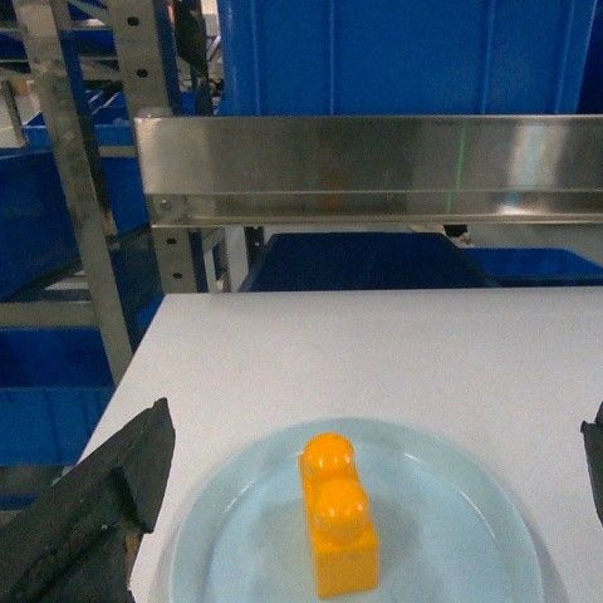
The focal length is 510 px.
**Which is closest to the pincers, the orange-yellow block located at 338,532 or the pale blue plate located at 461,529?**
The orange-yellow block

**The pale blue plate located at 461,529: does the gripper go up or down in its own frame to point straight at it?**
Down

